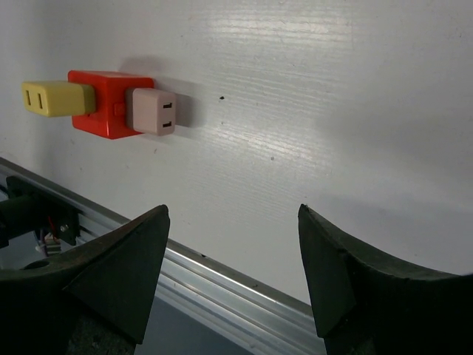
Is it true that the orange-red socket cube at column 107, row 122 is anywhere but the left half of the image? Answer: no
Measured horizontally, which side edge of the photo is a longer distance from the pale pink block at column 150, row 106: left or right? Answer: right
